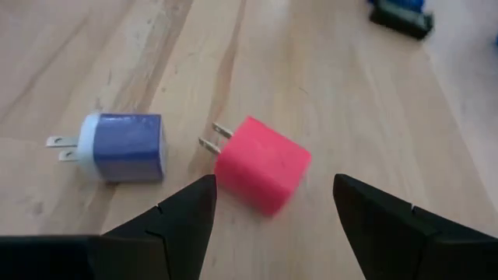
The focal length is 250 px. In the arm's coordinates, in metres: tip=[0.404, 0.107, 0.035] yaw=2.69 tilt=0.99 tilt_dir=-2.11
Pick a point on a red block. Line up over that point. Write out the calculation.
Red block: pixel (263, 175)
Going straight down, the gripper lands at: (268, 194)
Error right in the image ≈ -0.003 m
Error up in the image ≈ 0.007 m
Image right, in the arm's axes = (cos(yaw), sin(yaw)) = (cos(2.69), sin(2.69)) = (-0.900, 0.436)
Image up, in the arm's axes = (-sin(yaw), cos(yaw)) = (-0.436, -0.900)
Move = error right · image right + error up · image up = -0.003 · (-0.900, 0.436) + 0.007 · (-0.436, -0.900) = (0.000, -0.008) m
Goal = tip + move = (0.404, 0.107) + (0.000, -0.008) = (0.404, 0.099) m
Distance to move = √(0.000² + (-0.008)²) = 0.008 m
Lined up before the move (within 0.02 m)? 0.008 < 0.02, so yes
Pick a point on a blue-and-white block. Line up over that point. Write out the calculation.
Blue-and-white block: pixel (123, 148)
Going straight down, the gripper lands at: (268, 194)
Error right in the image ≈ -0.068 m
Error up in the image ≈ 0.016 m
Image right, in the arm's axes = (cos(yaw), sin(yaw)) = (cos(2.69), sin(2.69)) = (-0.900, 0.436)
Image up, in the arm's axes = (-sin(yaw), cos(yaw)) = (-0.436, -0.900)
Move = error right · image right + error up · image up = -0.068 · (-0.900, 0.436) + 0.016 · (-0.436, -0.900) = (0.054, -0.044) m
Goal = tip + move = (0.404, 0.107) + (0.054, -0.044) = (0.458, 0.063) m
Distance to move = √(0.054² + (-0.044)²) = 0.070 m
Lined up before the move (within 0.02 m)? 0.070 ≥ 0.02, so no
